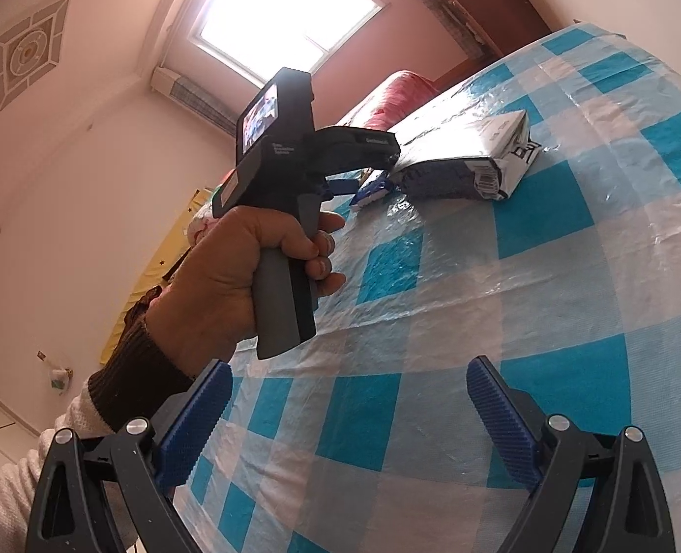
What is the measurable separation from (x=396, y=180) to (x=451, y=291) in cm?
11.5

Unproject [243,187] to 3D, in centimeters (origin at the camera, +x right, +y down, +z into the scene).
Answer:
(-6.1, -5.6, 17.8)

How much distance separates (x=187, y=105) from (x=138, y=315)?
2.40 meters

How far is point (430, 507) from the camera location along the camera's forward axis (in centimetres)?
9.8

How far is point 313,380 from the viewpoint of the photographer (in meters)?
0.22

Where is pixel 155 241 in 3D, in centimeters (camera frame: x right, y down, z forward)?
(-166.9, -31.1, 234.8)

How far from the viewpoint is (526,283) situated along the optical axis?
4.92 inches

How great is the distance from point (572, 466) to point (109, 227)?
296.8 cm

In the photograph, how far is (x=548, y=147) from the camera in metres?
0.15

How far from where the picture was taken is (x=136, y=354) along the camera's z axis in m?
0.15

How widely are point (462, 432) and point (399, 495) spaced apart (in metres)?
0.04

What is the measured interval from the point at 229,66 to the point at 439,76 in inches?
80.68

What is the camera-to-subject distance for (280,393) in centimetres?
24.2

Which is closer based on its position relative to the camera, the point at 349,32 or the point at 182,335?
the point at 182,335

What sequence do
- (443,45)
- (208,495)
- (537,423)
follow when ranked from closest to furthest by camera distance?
(537,423)
(208,495)
(443,45)

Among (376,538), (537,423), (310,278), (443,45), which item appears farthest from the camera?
(443,45)

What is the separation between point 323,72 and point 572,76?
2781 mm

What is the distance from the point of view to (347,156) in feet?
0.68

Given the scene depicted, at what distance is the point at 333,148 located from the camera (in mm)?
191

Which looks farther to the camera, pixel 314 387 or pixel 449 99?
pixel 449 99

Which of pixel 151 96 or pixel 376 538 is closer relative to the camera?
pixel 376 538

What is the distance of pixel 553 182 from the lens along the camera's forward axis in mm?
137

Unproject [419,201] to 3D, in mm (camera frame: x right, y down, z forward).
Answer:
(65, -62, 240)
